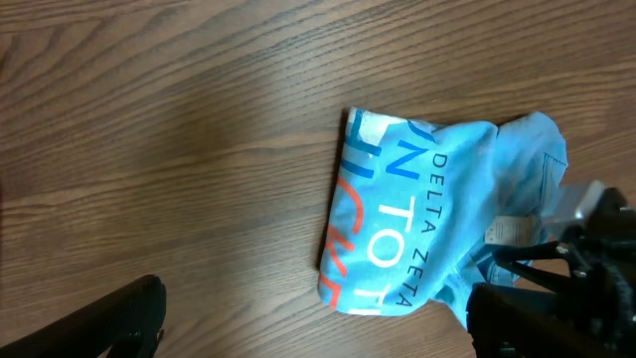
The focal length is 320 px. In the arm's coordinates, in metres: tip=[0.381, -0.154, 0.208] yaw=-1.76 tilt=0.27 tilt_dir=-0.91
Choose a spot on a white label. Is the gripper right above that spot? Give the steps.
White label: at (509, 232)
Going straight down, the gripper lands at: (276, 158)
Gap right in the picture ≈ 0.220 m
Gap up in the picture ≈ -0.070 m
Picture right, in the arm's axes = (cos(yaw), sin(yaw)) = (cos(-1.76), sin(-1.76)) = (-0.188, -0.982)
Picture up, in the arm's axes = (-sin(yaw), cos(yaw)) = (0.982, -0.188)
Move = gap right · picture right + gap up · picture up = 0.220 · (-0.188, -0.982) + (-0.070) · (0.982, -0.188) = (-0.110, -0.203) m
New position = tip + move = (0.381, -0.154) + (-0.110, -0.203) = (0.271, -0.357) m
Distance to move = √((-0.110)² + (-0.203)²) = 0.231 m
Lined up (within 0.02 m)? 0.231 ≥ 0.02, so no
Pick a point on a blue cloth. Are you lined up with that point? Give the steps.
Blue cloth: at (431, 177)
Going straight down, the gripper lands at: (276, 158)
Gap right in the picture ≈ 0.140 m
Gap up in the picture ≈ -0.016 m
Picture right, in the arm's axes = (cos(yaw), sin(yaw)) = (cos(-1.76), sin(-1.76)) = (-0.188, -0.982)
Picture up, in the arm's axes = (-sin(yaw), cos(yaw)) = (0.982, -0.188)
Move = gap right · picture right + gap up · picture up = 0.140 · (-0.188, -0.982) + (-0.016) · (0.982, -0.188) = (-0.042, -0.134) m
New position = tip + move = (0.381, -0.154) + (-0.042, -0.134) = (0.339, -0.288) m
Distance to move = √((-0.042)² + (-0.134)²) = 0.140 m
Lined up (within 0.02 m)? 0.140 ≥ 0.02, so no
